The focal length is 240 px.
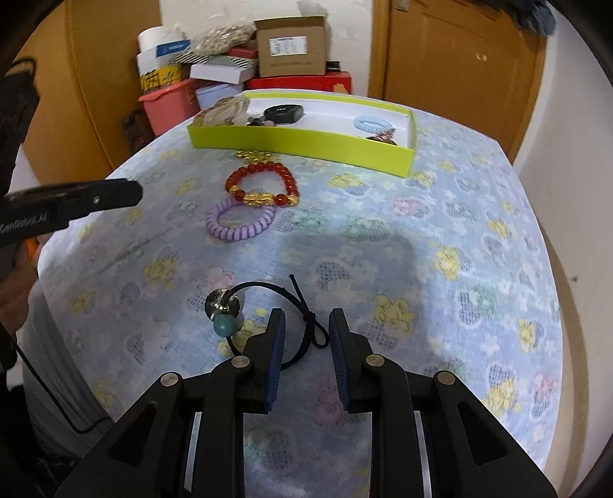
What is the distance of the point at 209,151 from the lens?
0.854ft

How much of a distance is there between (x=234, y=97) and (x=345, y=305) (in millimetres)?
303

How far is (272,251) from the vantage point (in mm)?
160

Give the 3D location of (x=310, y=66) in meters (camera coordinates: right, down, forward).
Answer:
(0.018, -0.694, 0.653)

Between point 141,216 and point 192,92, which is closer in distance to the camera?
point 141,216

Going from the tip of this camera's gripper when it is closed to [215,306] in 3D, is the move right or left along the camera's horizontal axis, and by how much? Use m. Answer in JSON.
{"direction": "left", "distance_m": 0.051}

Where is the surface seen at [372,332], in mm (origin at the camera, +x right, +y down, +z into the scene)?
(38, 42, 123)

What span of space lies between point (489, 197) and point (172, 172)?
0.367m

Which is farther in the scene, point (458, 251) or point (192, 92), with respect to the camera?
point (192, 92)

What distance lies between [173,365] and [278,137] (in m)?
0.226

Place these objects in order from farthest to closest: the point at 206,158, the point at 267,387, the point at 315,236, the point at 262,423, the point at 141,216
the point at 206,158 > the point at 141,216 > the point at 315,236 > the point at 262,423 > the point at 267,387

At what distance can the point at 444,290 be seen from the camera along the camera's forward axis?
0.136 m

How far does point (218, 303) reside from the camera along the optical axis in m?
0.125

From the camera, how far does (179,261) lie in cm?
15.6

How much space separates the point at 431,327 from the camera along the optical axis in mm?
122

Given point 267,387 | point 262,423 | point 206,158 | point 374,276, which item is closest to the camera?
point 267,387

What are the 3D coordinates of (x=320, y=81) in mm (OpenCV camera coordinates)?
(55, -647, 688)

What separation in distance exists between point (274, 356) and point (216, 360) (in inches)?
1.98

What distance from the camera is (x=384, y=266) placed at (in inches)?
5.90

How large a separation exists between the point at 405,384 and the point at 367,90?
1.109 meters

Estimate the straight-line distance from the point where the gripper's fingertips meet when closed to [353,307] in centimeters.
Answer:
2.8

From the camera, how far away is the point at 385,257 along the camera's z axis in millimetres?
154

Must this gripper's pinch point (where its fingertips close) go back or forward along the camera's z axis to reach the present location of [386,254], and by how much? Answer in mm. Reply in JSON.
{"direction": "forward", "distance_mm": 26}

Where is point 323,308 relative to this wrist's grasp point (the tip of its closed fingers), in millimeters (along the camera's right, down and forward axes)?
(9, -7, 5)

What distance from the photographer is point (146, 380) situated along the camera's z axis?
0.103m

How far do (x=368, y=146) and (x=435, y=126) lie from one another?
0.773 ft

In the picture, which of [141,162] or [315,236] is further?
[141,162]
